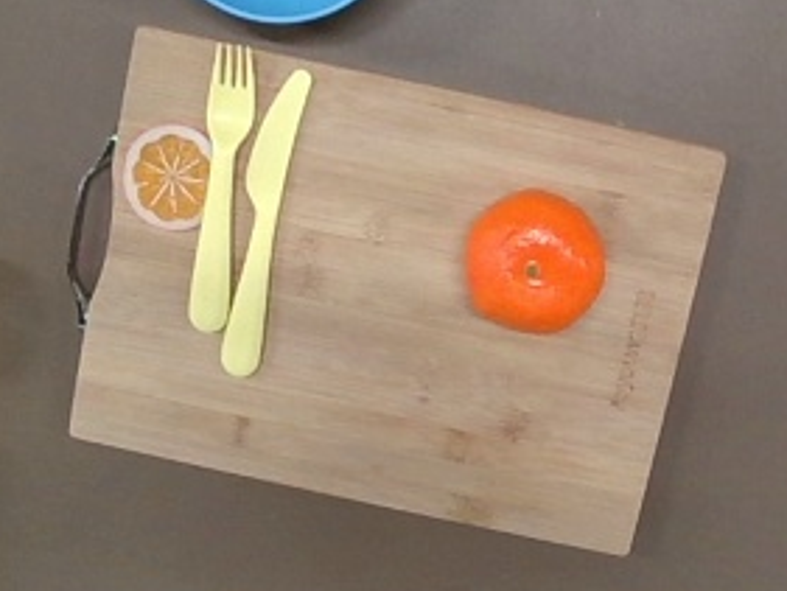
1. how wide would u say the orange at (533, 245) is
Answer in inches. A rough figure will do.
approx. 3in
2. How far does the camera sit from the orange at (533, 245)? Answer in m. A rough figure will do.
approx. 0.54m
